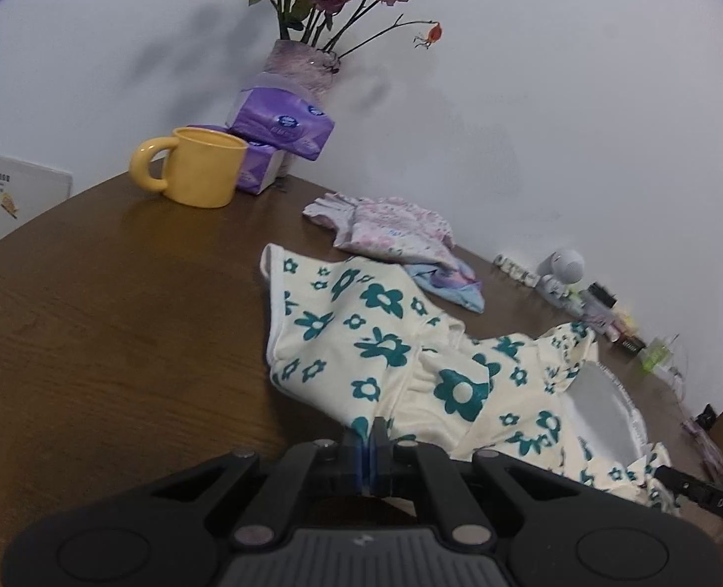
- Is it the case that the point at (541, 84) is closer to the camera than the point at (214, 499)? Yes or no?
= no
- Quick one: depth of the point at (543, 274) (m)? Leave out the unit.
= 0.822
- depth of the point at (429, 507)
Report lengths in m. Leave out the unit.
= 0.069
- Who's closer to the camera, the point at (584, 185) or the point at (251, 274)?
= point at (251, 274)
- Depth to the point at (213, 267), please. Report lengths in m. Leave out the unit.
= 0.302
